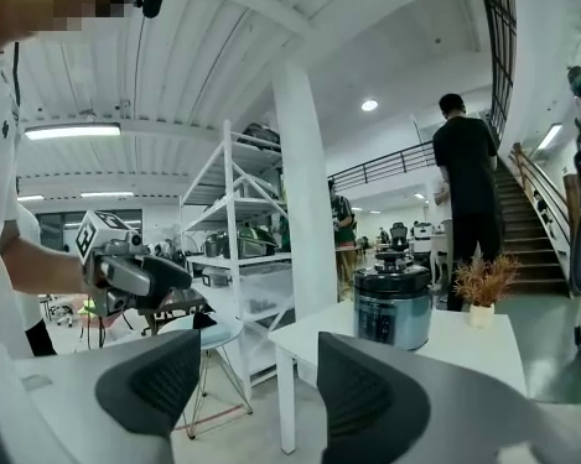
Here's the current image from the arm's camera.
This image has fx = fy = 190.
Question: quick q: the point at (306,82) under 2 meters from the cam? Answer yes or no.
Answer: Yes.

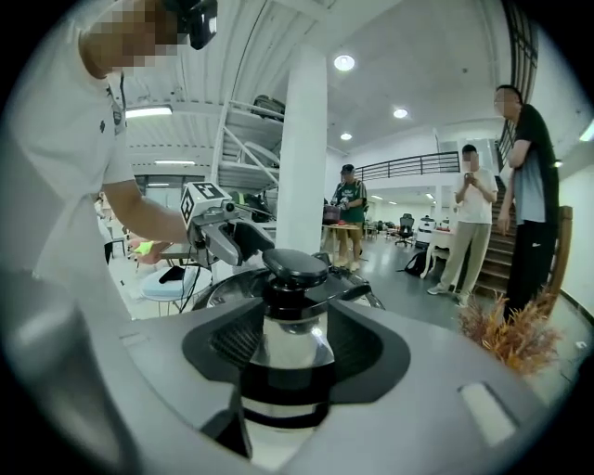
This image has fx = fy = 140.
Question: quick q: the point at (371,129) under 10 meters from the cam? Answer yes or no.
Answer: Yes.

